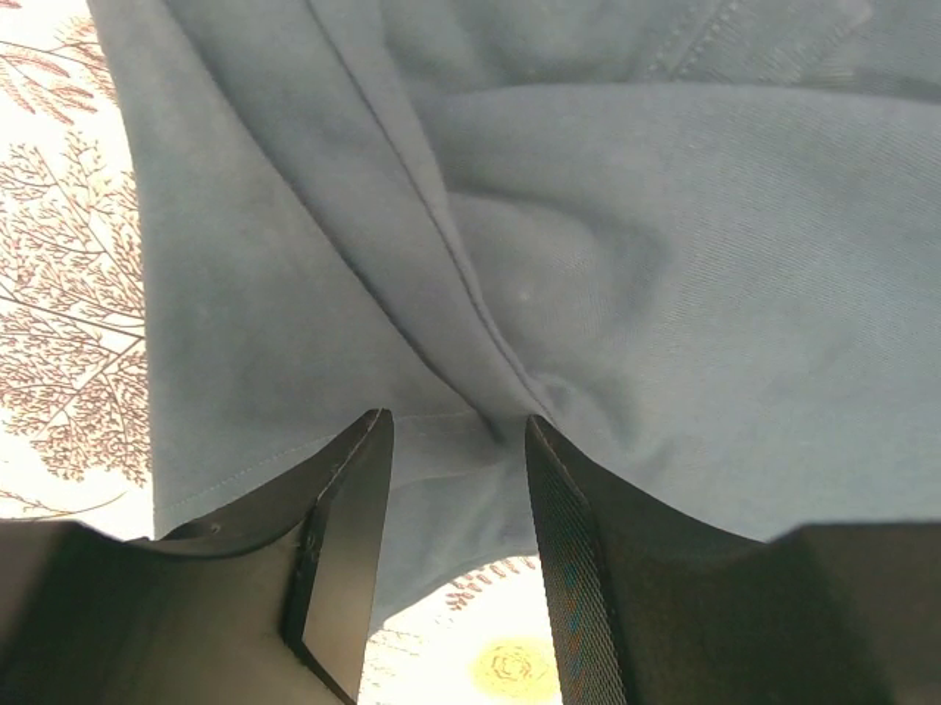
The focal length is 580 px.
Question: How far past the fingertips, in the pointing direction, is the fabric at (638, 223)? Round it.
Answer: 4 centimeters

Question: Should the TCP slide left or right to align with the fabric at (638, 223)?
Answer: right

